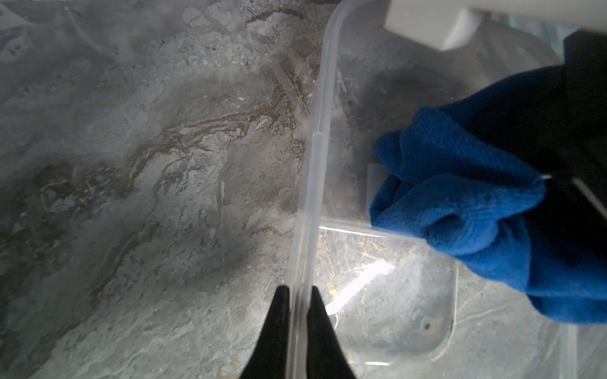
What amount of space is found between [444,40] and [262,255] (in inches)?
5.40

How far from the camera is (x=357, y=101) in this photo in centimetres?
15.2

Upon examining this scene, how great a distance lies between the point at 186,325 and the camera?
0.126 m

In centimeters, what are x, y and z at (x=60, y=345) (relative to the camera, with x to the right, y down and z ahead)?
(-12.9, 8.4, 11.5)

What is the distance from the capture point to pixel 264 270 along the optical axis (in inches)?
5.32

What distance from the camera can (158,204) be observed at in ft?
0.416

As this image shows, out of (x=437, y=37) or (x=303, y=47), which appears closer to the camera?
(x=437, y=37)

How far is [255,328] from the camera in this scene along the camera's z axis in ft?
0.435

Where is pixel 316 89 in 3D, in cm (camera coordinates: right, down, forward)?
(1.2, -5.7, 14.3)

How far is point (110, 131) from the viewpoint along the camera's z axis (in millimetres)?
125

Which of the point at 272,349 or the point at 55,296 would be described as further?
the point at 55,296

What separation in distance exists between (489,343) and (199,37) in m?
0.290

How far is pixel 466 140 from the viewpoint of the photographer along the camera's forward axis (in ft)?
0.269

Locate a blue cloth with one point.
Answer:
(460, 197)

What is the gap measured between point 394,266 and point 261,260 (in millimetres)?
93

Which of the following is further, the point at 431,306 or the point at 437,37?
the point at 431,306

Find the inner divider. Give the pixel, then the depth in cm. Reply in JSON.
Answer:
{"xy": [354, 230], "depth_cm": 14.6}

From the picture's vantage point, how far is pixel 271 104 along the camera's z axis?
14.1 centimetres

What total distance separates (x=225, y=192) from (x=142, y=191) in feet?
0.153
